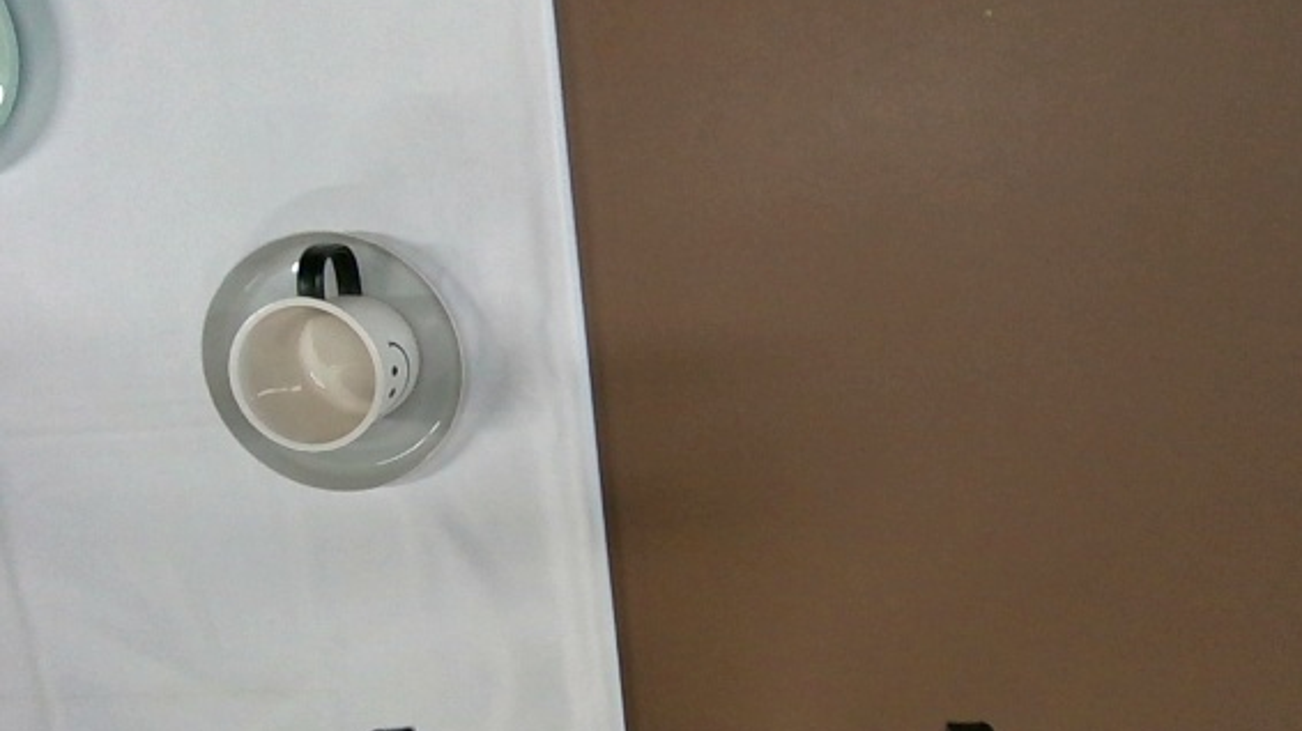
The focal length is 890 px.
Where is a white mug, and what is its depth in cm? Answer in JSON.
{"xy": [325, 366], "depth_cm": 62.8}
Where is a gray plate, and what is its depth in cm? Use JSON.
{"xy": [401, 442], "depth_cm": 64.4}
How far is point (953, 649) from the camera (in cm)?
67.5
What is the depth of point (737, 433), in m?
0.642
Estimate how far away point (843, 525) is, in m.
0.656
